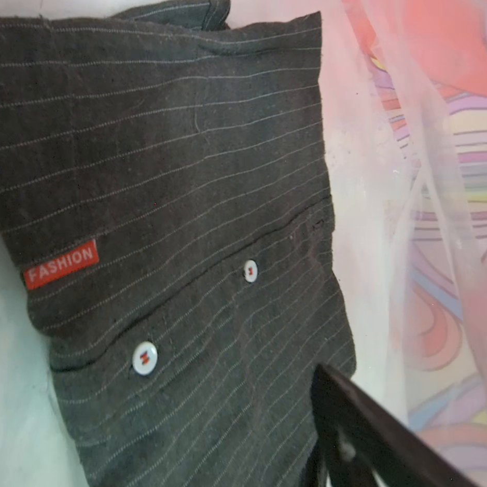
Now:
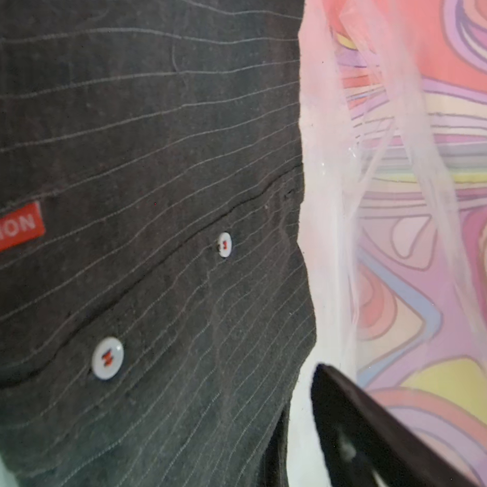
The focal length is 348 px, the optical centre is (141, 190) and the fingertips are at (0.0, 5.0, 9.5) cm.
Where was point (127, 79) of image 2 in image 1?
[158, 146]
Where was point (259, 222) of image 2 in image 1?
[284, 251]
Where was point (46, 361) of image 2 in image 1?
[99, 354]
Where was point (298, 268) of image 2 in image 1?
[333, 295]
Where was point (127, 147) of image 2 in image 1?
[158, 196]
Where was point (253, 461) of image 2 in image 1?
[289, 478]
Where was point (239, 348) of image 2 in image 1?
[270, 367]
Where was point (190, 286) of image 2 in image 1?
[216, 306]
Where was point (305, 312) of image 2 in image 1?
[342, 339]
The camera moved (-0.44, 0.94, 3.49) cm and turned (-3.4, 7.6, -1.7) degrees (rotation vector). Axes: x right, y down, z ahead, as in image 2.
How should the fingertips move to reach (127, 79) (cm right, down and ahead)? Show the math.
Same point in image 1: (158, 146)
Lens distortion: small
Corrected for the turn = (158, 146) rotated by (3.4, -7.6, 1.7) degrees = (113, 125)
Disparity in y = 125 − 79 = 46 px
Pixels from centre = 125 − 190 = -65 px
Depth = (focal length × move down − pixels from centre × move ahead) ÷ disparity = (348 × 0.94 − (-65) × 3.49) ÷ 46 = (327.12 − (-226.85)) ÷ 46 = 553.97 ÷ 46 = 12.0 cm
Right of the camera ≈ -0.5 cm
Down from the camera ≈ -3.6 cm
Offset = (right, down, depth) − fingertips = (-0.5, -3.6, 12.0) − (0.0, 5.0, 9.5) = (-0.5, -8.6, 2.5) cm
Between the fingers? no
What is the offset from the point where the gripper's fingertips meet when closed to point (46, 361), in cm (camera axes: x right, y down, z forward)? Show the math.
Same point in image 1: (99, 354)
Lens distortion: small, but non-square pixels can throw off triangulation
Estimated depth ≈ 10.3 cm
Right of the camera ≈ -2.8 cm
Down from the camera ≈ 4.8 cm
Offset = (right, down, depth) − fingertips = (-2.8, 4.8, 10.3) − (0.0, 5.0, 9.5) = (-2.8, -0.2, 0.8) cm
Between the fingers? maybe
